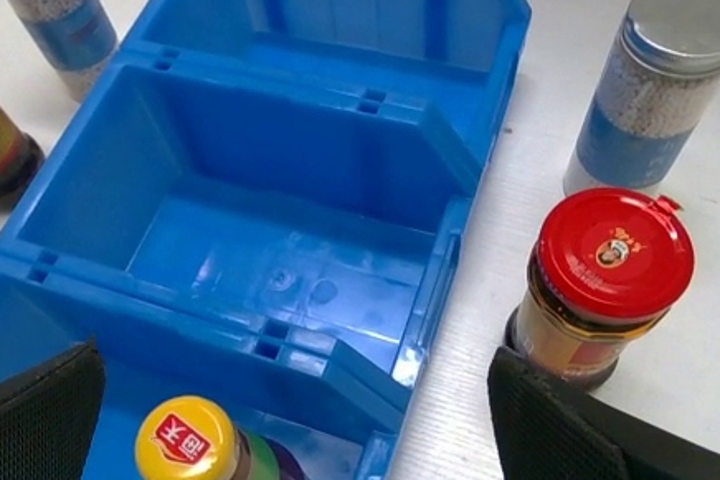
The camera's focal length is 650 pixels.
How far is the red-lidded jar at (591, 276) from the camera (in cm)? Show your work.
Real size: about 6.0 cm
Edge pixels: (535, 248), (665, 313)
Size in pixels = sqrt((665 - 535)^2 + (313 - 248)^2) = 145 px
Depth = focal length * real size / size in pixels = 650 * 6.0 / 145 = 26.9 cm
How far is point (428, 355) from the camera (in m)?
0.374
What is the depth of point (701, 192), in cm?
43.9
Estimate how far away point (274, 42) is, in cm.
54.4
